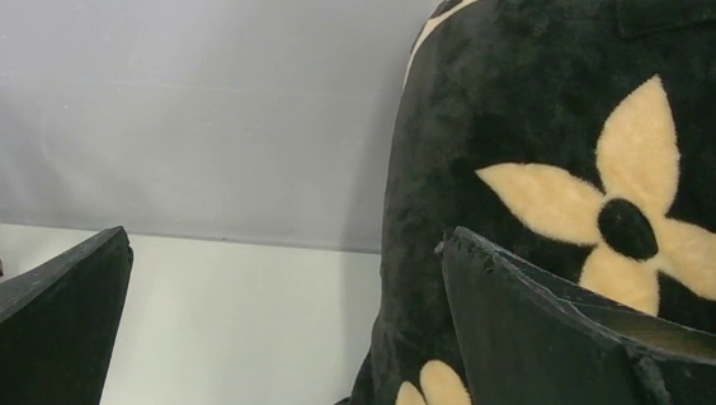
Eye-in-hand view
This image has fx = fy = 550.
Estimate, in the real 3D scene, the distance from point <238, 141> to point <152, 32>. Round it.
Best guess: 17 centimeters.
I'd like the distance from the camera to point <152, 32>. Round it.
56 centimeters.
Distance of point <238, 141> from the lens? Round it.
66 centimeters, roughly.
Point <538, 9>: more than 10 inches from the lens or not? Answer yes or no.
Yes
